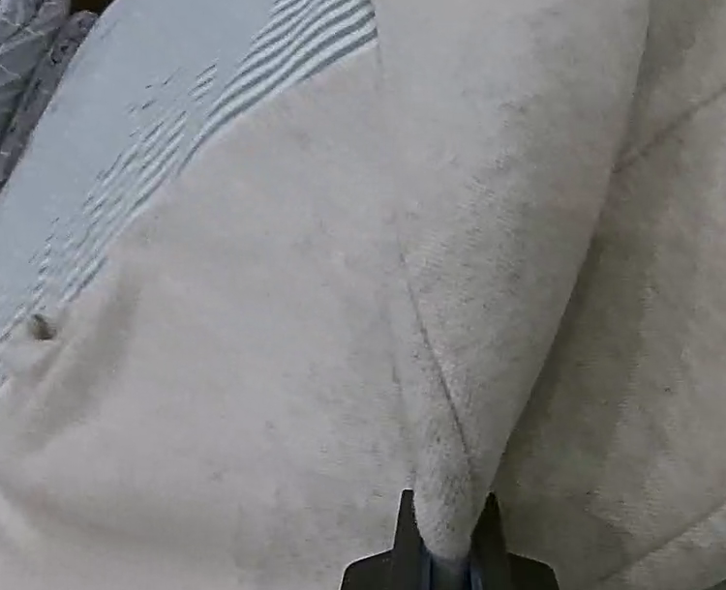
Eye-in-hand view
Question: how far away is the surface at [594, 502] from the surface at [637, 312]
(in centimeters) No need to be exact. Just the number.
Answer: 4

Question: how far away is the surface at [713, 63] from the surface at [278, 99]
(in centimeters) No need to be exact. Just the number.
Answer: 18

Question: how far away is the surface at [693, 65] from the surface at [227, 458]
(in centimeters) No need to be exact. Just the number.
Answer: 18

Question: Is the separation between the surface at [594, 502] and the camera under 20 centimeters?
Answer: yes

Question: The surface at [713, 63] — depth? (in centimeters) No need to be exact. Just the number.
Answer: 13

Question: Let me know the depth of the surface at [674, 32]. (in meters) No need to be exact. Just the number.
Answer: 0.14

